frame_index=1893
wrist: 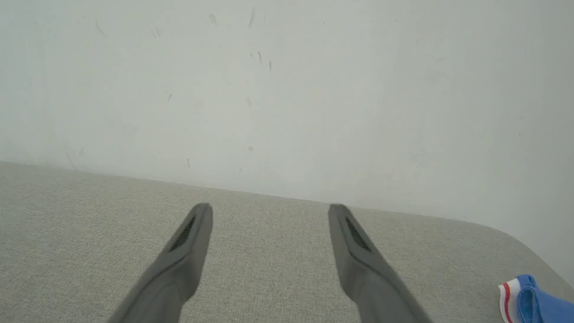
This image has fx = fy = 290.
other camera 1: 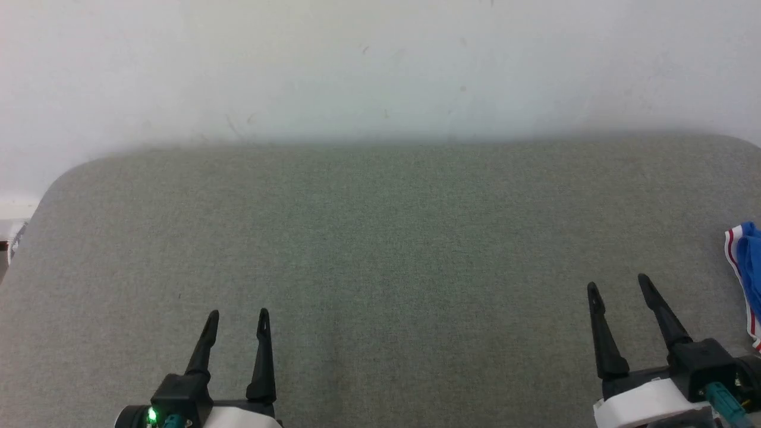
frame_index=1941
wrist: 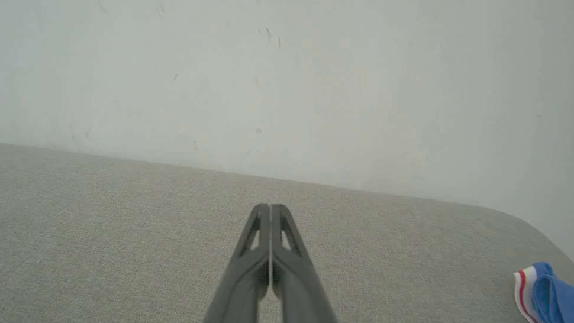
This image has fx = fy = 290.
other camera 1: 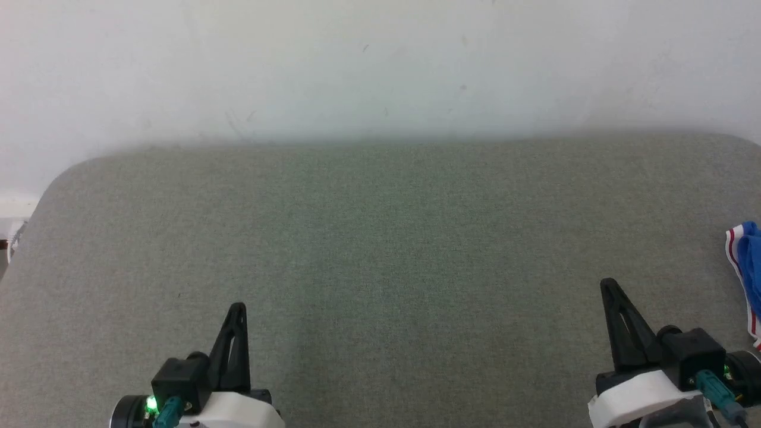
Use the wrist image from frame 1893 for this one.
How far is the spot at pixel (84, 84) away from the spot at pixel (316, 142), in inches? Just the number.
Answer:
17.8
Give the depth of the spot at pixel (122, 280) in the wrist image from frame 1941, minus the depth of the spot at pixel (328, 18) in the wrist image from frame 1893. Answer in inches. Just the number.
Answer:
-8.7
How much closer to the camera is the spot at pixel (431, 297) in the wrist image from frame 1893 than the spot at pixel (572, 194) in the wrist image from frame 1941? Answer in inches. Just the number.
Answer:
10.3
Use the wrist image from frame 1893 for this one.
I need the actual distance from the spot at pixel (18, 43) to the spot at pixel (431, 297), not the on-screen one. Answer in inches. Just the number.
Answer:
30.3
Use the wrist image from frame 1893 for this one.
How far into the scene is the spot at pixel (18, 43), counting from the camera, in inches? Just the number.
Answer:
20.2
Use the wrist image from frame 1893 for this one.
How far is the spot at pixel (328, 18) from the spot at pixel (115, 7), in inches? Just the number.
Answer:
13.8
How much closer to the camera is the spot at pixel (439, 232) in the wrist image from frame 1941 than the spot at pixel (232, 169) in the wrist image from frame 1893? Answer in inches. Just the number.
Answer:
8.4
